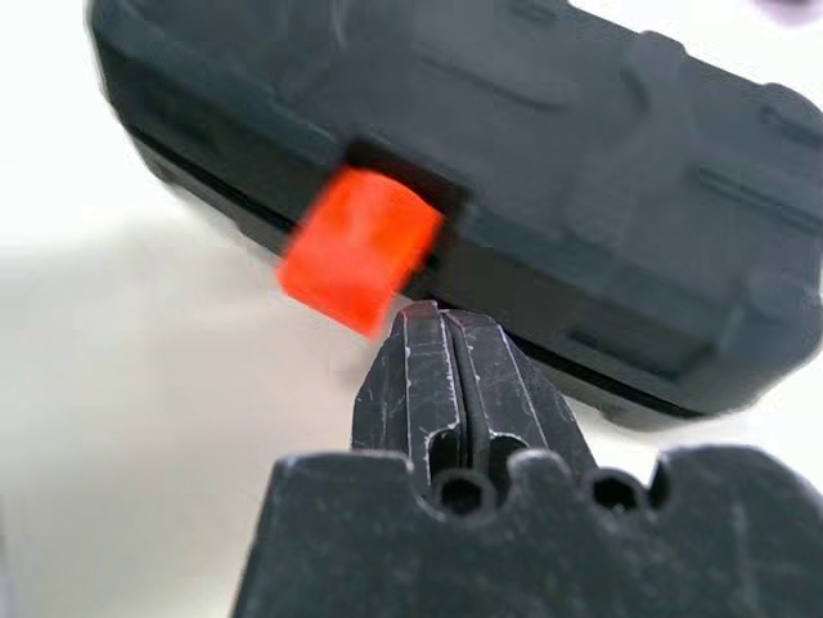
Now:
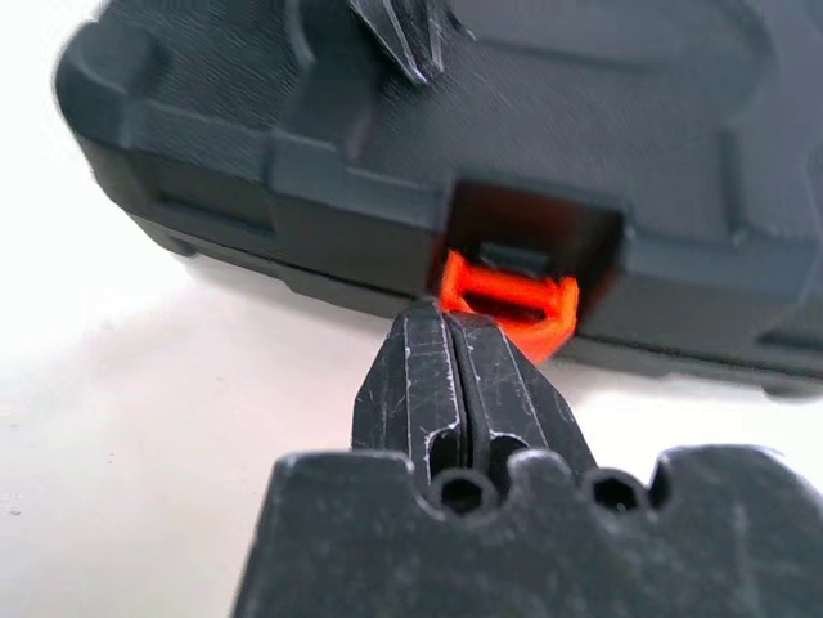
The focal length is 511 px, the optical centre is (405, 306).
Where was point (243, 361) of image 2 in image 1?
[246, 301]
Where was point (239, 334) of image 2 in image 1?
[246, 280]
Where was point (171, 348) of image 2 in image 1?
[187, 285]
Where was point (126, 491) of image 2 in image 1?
[134, 392]
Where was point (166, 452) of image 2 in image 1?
[172, 366]
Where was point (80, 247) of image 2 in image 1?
[120, 197]
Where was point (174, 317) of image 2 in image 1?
[193, 261]
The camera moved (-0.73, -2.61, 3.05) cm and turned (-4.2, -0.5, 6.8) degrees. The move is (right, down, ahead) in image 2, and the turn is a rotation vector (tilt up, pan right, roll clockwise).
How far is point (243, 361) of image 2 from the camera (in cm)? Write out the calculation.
In image 1: (246, 301)
Lens distortion: small
Without the rotation = (246, 301) rotated by (4.2, 0.5, -6.8) degrees = (249, 282)
Shift in y = 282 - 361 = -79 px
Pixels from centre = 282 - 306 = -24 px
Depth = (focal length * move down - pixels from centre * move ahead) / shift = (511 * (-2.61) - (-24) * 3.05) / (-79) = (-1333.71 - (-73.2)) / (-79) = -1260.51 / (-79) = 16.0 cm
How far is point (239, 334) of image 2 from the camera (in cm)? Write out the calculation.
In image 1: (246, 280)
Lens distortion: small
Without the rotation = (246, 280) rotated by (4.2, 0.5, -6.8) degrees = (246, 261)
Shift in y = 261 - 334 = -73 px
Pixels from centre = 261 - 306 = -45 px
Depth = (focal length * move down - pixels from centre * move ahead) / shift = (511 * (-2.61) - (-45) * 3.05) / (-73) = (-1333.71 - (-137.25)) / (-73) = -1196.46 / (-73) = 16.4 cm
